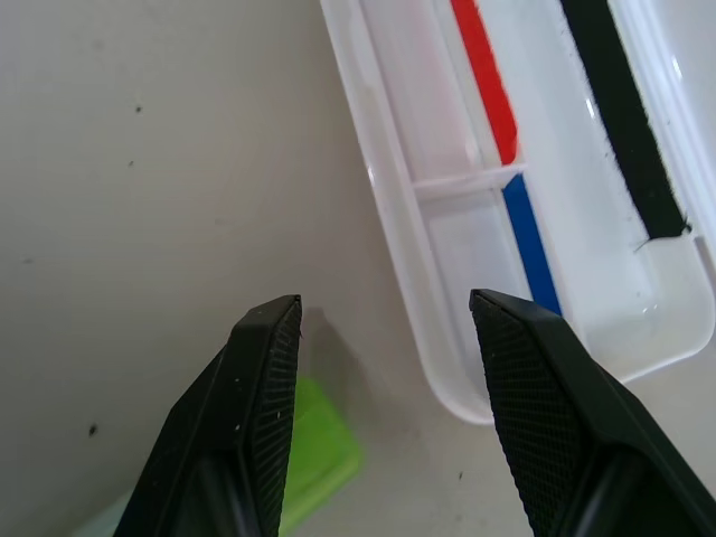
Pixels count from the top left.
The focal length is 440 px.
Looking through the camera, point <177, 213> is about 10.6 centimetres away.
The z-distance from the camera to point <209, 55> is 11.6 centimetres.
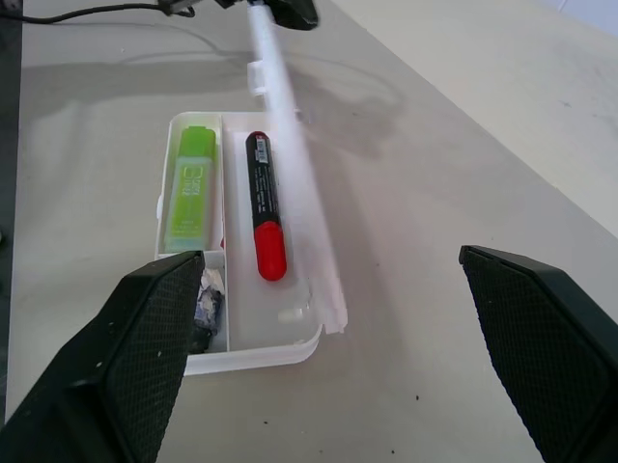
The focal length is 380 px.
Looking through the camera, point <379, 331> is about 20.5 centimetres away.
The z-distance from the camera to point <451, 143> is 32.4 centimetres.
